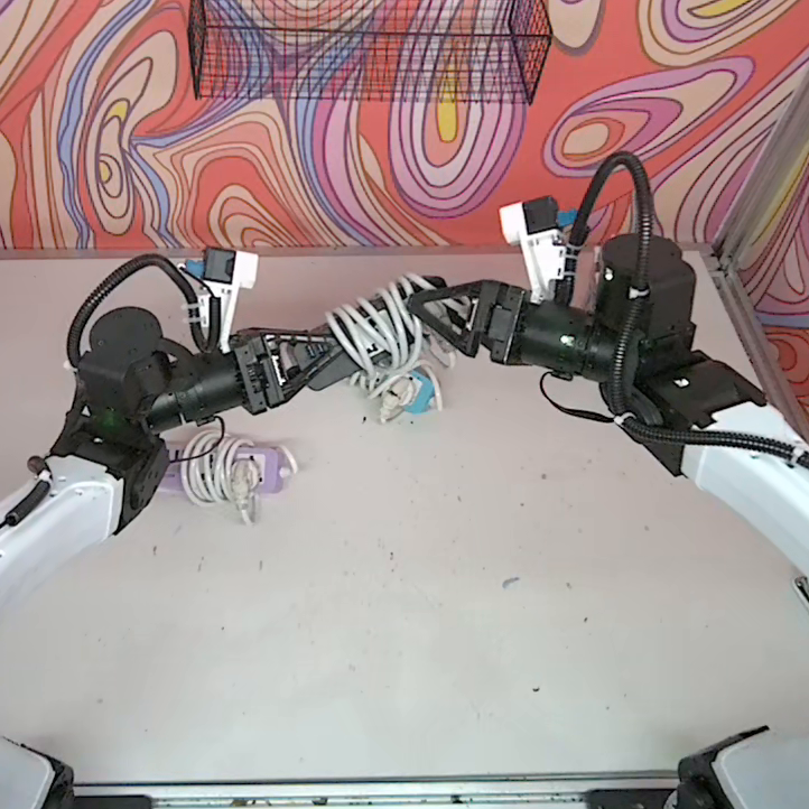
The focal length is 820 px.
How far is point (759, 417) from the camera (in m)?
0.566
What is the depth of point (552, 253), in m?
0.704
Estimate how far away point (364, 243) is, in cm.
126.0
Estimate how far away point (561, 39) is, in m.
1.016
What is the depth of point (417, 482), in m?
0.985
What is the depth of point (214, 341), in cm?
68.5
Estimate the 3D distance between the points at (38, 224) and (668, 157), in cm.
91.0
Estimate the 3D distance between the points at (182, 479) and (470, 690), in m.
0.374
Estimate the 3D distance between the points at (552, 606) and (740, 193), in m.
0.687
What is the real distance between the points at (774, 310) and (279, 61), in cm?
77.1
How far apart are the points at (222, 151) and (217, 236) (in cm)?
15.1
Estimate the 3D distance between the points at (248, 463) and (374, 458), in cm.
17.5
